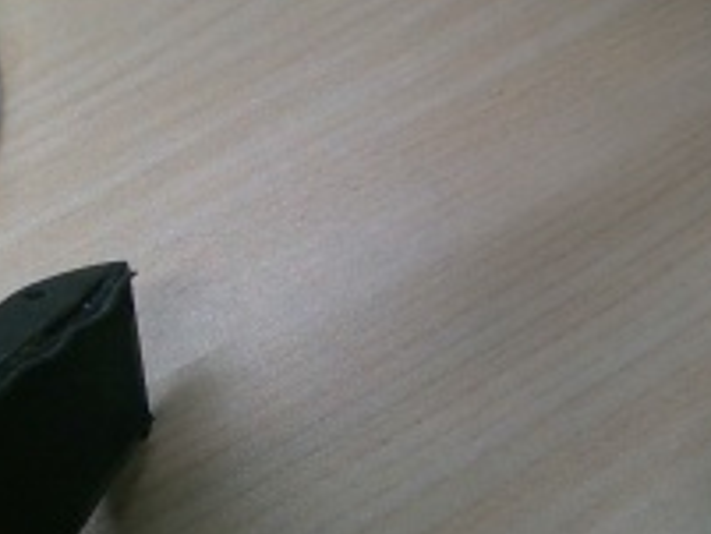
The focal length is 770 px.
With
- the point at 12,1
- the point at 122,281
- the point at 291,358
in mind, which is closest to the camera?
the point at 122,281

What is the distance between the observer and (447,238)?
0.373ft

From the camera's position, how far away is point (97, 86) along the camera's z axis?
5.16 inches

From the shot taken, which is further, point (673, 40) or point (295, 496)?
point (673, 40)

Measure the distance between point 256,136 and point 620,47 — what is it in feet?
0.205

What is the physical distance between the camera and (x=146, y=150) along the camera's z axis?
0.410 ft

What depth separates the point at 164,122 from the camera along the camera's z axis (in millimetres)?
127

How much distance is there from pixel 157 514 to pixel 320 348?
0.097 ft

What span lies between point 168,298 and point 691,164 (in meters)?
0.082

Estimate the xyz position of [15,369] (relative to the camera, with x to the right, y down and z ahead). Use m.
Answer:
(-0.029, 0.009, 0.070)

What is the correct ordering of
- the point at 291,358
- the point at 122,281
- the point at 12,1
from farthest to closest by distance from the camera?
the point at 12,1 > the point at 291,358 > the point at 122,281

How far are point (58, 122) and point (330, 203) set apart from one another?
0.155 feet

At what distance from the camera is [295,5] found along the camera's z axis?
0.443 feet

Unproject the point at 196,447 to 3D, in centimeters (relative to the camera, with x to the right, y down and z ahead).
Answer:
(-2.1, 2.4, 10.4)

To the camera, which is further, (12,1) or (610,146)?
(12,1)

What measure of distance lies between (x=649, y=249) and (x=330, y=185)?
0.049m

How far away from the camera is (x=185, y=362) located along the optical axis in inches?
4.32

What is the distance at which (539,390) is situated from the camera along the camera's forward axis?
103mm

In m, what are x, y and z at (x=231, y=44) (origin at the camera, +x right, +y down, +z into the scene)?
(-0.021, -0.038, 0.132)

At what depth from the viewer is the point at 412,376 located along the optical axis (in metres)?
0.105

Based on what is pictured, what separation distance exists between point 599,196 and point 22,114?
0.305 feet

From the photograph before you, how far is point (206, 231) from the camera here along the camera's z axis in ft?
0.387

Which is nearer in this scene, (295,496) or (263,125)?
(295,496)
